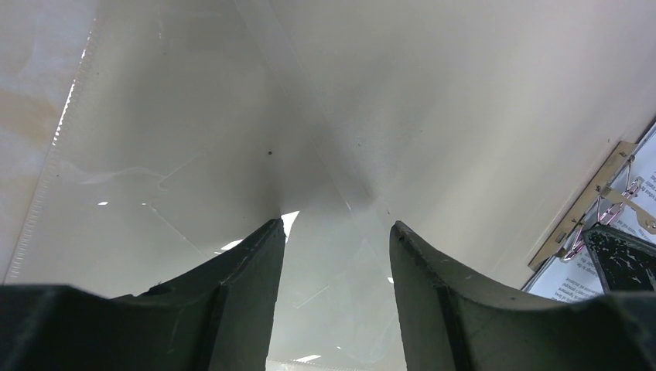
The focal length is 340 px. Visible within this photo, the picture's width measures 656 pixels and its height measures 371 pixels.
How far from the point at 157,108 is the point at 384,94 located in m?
0.089

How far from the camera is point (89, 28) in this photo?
10.3cm

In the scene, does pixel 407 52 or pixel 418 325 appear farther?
pixel 407 52

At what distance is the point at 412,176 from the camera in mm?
165

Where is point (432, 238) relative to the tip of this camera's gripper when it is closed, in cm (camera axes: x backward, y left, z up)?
(-3.6, -5.5, -1.0)

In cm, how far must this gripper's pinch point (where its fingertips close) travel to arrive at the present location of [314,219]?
1.2

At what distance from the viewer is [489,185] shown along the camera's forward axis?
184 mm

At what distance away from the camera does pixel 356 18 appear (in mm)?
128

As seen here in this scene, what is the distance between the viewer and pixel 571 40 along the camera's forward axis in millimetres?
165

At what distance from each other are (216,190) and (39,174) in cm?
5.9

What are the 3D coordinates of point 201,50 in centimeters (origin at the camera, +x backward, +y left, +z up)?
(-11.5, 4.6, 4.7)

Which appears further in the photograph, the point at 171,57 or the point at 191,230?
the point at 191,230

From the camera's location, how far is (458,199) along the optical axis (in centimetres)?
18.1

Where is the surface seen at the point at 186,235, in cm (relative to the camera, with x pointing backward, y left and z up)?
(-13.9, 6.1, -2.1)

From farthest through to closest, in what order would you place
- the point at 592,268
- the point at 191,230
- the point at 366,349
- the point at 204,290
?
the point at 592,268 > the point at 366,349 > the point at 191,230 > the point at 204,290

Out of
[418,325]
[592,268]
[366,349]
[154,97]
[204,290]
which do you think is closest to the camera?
[204,290]

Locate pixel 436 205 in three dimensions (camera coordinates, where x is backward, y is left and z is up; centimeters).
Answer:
(-17.7, -5.5, -1.1)

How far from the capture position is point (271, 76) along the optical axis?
126 mm

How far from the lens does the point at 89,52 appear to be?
105mm

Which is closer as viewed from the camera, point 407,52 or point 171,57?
point 171,57

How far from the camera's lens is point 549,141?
0.186 meters

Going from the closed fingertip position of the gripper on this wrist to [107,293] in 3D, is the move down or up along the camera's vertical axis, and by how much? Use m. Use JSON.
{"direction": "down", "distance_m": 0.026}

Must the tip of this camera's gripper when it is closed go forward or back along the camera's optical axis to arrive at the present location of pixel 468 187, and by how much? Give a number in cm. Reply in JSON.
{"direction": "forward", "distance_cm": 3.0}

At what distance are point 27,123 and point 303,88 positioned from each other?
0.303ft

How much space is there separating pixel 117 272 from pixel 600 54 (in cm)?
25.5

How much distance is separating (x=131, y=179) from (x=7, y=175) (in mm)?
36

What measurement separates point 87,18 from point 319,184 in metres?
0.099
